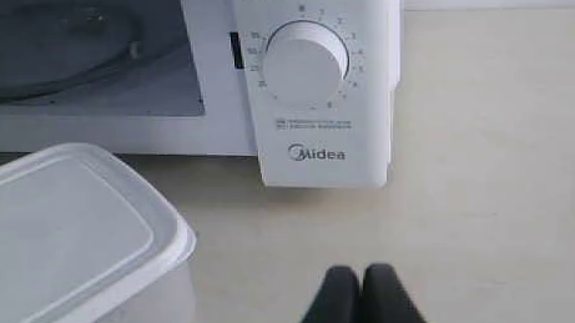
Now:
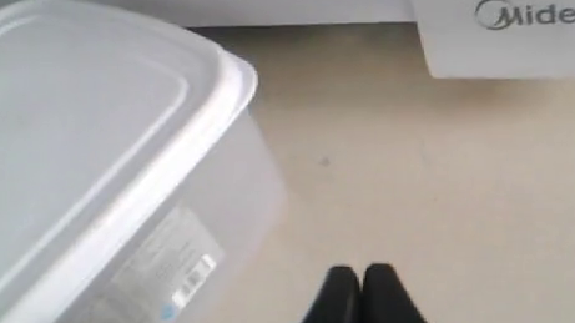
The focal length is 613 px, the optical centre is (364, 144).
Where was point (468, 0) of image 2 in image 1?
[284, 145]
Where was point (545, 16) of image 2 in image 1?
[321, 155]
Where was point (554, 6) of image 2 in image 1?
[324, 150]
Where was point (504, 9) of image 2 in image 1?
[301, 150]
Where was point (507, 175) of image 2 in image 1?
[303, 237]
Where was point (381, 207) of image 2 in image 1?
[233, 255]
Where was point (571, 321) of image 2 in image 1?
hidden
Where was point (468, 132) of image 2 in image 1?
[284, 217]
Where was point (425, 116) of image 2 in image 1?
[260, 208]
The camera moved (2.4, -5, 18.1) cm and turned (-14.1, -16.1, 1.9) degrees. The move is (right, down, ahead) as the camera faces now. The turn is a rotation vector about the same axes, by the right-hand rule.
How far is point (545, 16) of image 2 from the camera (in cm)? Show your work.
Same point in image 1: (321, 155)
Lens distortion: small
Corrected for the turn = (321, 155) rotated by (14.1, 16.1, -1.9) degrees = (495, -2)
Disparity in x = 495 − 545 = -50 px
Pixels from centre = 495 − 364 = 131 px
Depth = (focal length × move right − pixels from centre × move ahead) / disparity = (613 × 2.4 − 131 × 18.1) / (-50) = (1471.2 − 2371.1) / (-50) = -899.9 / (-50) = 18.0 cm
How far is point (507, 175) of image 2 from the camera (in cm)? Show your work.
Same point in image 1: (303, 237)
Lens distortion: small
Corrected for the turn = (303, 237) rotated by (14.1, 16.1, -1.9) degrees = (478, 84)
Disparity in y = 84 − 175 = -91 px
Pixels from centre = 84 − 144 = -60 px
Depth = (focal length × move down − pixels from centre × move ahead) / disparity = (613 × (-5) − (-60) × 18.1) / (-91) = (-3065 − (-1086)) / (-91) = -1979 / (-91) = 21.7 cm
